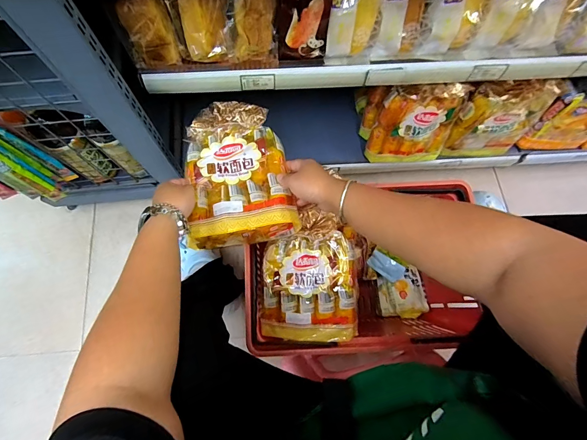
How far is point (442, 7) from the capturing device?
0.502 meters

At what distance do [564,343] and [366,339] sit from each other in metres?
0.397

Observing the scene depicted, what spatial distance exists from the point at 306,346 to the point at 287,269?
14.6 centimetres

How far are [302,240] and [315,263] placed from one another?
51mm

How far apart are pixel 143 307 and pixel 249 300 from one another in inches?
12.58

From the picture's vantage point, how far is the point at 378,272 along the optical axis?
815 millimetres

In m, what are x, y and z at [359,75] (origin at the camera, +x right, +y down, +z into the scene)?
(0.118, -0.264, 0.575)

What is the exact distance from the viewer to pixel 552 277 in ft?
0.869

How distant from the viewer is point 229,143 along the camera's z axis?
546 millimetres

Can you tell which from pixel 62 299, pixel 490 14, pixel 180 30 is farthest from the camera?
pixel 62 299

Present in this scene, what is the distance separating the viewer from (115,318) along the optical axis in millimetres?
287

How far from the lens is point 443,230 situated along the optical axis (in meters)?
0.327

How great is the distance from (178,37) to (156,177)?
1.236 ft

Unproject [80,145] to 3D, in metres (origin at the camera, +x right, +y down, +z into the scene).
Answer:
(-0.470, -0.163, 0.648)

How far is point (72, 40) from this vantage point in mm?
350

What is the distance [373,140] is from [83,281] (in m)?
0.855

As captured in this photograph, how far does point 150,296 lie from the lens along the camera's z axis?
1.023 ft

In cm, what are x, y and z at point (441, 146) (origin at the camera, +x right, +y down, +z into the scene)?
(37.2, -18.8, 82.6)

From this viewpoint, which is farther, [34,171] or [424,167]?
[424,167]

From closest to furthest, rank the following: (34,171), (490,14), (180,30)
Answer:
(180,30)
(490,14)
(34,171)

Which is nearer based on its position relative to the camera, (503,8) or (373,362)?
(503,8)

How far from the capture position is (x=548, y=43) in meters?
0.574

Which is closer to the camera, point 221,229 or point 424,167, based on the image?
point 221,229
